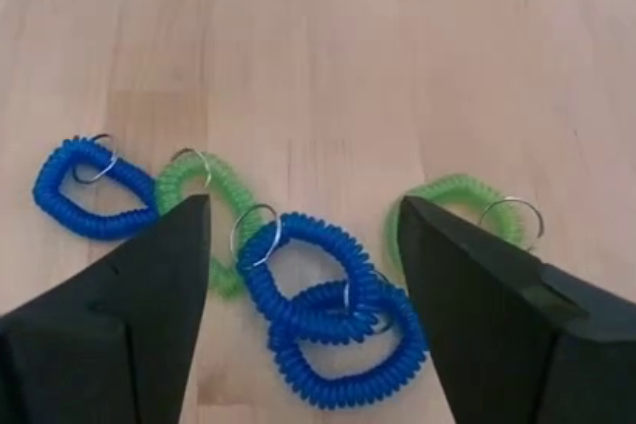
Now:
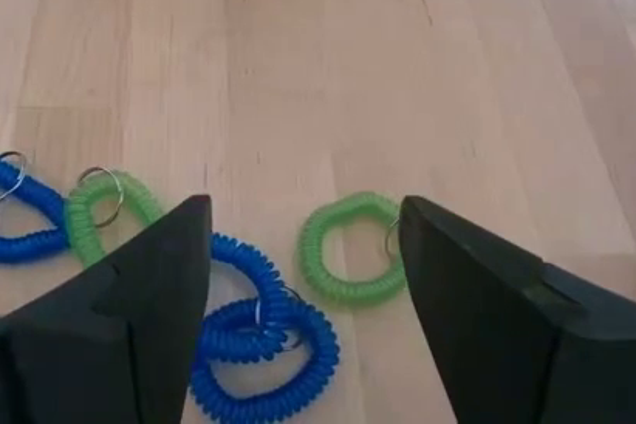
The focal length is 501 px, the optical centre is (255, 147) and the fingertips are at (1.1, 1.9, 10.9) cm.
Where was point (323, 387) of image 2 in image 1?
[414, 373]
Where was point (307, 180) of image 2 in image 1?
[394, 163]
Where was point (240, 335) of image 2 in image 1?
[329, 316]
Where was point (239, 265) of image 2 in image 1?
[327, 247]
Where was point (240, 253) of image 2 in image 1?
[328, 234]
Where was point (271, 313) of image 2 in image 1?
[361, 295]
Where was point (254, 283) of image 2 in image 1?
[343, 266]
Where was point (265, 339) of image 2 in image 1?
[355, 321]
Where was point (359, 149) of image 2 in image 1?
[449, 132]
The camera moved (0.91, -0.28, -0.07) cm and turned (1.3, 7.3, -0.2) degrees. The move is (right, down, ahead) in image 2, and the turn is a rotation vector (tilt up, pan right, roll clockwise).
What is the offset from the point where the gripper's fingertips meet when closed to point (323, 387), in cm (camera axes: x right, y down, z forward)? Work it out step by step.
Same point in image 1: (414, 373)
Lens distortion: small
With the camera's turn undone = (414, 373) rotated by (-1.3, -7.3, 0.2) degrees = (347, 380)
Disparity in x = 347 - 323 = 24 px
Pixels from centre = 347 - 255 = 92 px
Depth = (focal length * move right - pixels from centre * move ahead) / disparity = (501 * 0.91 - 92 * (-0.07)) / 24 = (455.91 - (-6.44)) / 24 = 462.35 / 24 = 19.3 cm
Right of the camera = (x - centre x) * depth / focal length = (323 - 255) * 19.3 / 501 = 2.6 cm
Down from the camera = (y - centre y) * depth / focal length = (387 - 147) * 19.3 / 501 = 9.2 cm
From the fingertips = (right, down, depth) - fingertips = (2.6, 9.2, 19.3) - (1.1, 1.9, 10.9) = (1.5, 7.3, 8.4) cm
Between the fingers? no
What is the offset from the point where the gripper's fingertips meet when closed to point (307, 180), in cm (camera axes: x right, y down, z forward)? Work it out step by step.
Same point in image 1: (394, 163)
Lens distortion: small
With the camera's turn undone = (394, 163) rotated by (-1.3, -7.3, 0.2) degrees = (327, 174)
Disparity in x = 327 - 307 = 20 px
Pixels from centre = 327 - 255 = 72 px
Depth = (focal length * move right - pixels from centre * move ahead) / disparity = (501 * 0.91 - 72 * (-0.07)) / 20 = (455.91 - (-5.04)) / 20 = 460.95 / 20 = 23.0 cm
Right of the camera = (x - centre x) * depth / focal length = (307 - 255) * 23.0 / 501 = 2.4 cm
Down from the camera = (y - centre y) * depth / focal length = (180 - 147) * 23.0 / 501 = 1.5 cm
From the fingertips = (right, down, depth) - fingertips = (2.4, 1.5, 23.0) - (1.1, 1.9, 10.9) = (1.3, -0.4, 12.1) cm
Between the fingers? no
